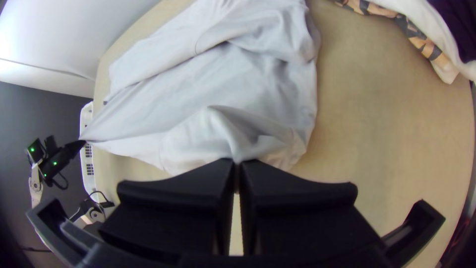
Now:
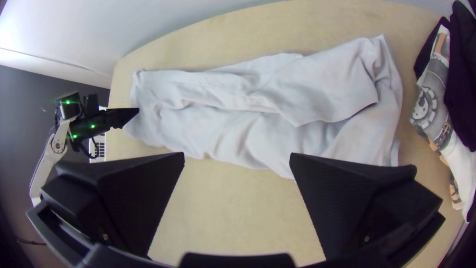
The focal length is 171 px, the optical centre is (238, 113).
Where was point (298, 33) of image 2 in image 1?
out of view
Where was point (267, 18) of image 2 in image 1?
out of view
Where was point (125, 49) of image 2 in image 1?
[106, 44]
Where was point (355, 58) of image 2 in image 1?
out of view
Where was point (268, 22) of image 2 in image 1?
out of view
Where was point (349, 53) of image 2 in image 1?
out of view
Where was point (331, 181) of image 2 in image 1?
on the gripper
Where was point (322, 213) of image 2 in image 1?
on the gripper
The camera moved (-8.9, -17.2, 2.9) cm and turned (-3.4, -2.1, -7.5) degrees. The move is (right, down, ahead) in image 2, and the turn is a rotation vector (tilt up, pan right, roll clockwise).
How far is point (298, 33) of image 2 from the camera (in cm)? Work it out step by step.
In image 1: out of view, so can't triangulate
Estimated depth ~ 24.2 cm
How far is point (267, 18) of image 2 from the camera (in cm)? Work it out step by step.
In image 1: out of view, so can't triangulate
Estimated depth ~ 27.2 cm
